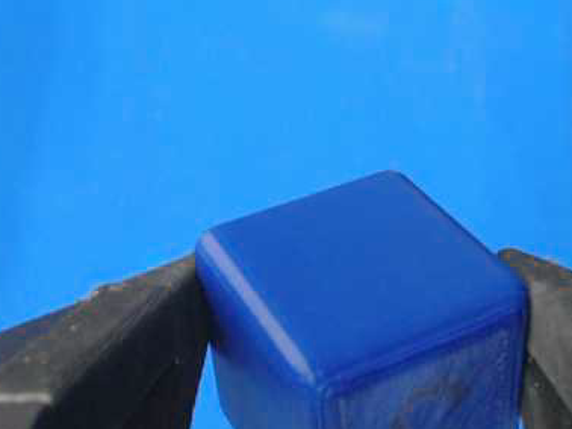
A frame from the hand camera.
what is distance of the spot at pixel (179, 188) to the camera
42.3 centimeters
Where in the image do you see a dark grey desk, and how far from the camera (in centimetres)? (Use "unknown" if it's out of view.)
unknown
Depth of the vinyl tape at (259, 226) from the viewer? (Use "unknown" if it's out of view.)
unknown
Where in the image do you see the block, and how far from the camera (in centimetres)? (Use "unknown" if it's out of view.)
(365, 378), 11.0 centimeters
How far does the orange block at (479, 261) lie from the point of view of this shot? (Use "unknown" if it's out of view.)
unknown
